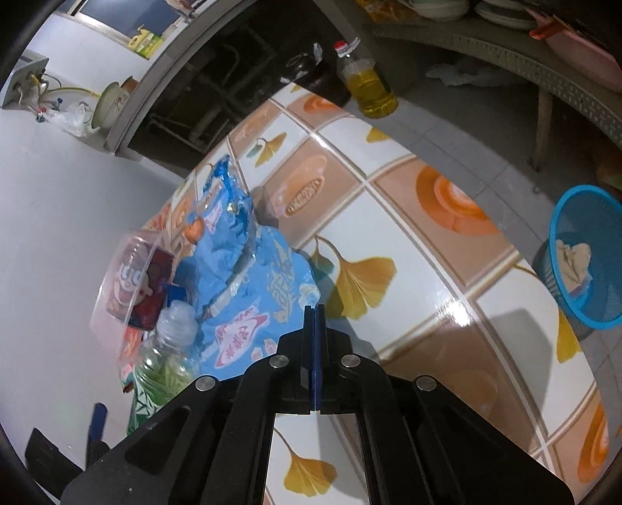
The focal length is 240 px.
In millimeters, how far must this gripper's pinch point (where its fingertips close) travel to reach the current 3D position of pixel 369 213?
77

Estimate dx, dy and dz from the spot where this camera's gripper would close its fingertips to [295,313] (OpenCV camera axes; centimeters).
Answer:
(-1.5, 0.0, 2.0)

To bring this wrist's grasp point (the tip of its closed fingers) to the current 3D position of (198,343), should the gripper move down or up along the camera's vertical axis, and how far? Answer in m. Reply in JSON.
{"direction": "down", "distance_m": 0.048}

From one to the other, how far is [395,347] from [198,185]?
1.291 feet

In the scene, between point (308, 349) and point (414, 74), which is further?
point (414, 74)

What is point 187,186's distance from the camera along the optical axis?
1.342 ft

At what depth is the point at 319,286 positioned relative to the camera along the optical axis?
160 mm

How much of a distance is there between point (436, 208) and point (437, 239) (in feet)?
0.070

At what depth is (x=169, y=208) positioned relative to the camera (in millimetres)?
444

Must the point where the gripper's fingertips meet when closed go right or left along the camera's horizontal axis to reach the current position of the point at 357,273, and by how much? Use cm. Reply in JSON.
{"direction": "right", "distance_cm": 2.4}

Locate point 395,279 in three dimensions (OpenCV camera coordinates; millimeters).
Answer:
(44, 14, 131)

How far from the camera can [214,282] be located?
0.210 m

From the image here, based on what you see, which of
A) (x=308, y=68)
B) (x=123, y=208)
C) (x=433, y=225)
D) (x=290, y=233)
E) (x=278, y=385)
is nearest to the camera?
(x=278, y=385)

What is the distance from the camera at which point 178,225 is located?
36.9cm

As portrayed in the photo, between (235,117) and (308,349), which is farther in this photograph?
(235,117)

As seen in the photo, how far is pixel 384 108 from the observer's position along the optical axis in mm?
791

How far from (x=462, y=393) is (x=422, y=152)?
76.2 cm

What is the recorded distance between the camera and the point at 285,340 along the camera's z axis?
0.315 ft

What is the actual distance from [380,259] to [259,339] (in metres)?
0.101

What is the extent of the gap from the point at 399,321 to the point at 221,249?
156 mm

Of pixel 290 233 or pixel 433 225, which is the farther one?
pixel 290 233

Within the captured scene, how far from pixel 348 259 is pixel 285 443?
142mm

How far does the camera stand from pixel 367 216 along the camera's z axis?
0.155 meters

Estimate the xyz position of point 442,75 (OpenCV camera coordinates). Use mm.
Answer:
(506, -730, 657)

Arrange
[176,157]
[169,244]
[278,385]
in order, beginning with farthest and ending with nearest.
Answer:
1. [176,157]
2. [169,244]
3. [278,385]

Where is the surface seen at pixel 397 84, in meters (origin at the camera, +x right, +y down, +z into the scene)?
(0.324, -0.693, 0.744)

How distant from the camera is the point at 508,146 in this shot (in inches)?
19.47
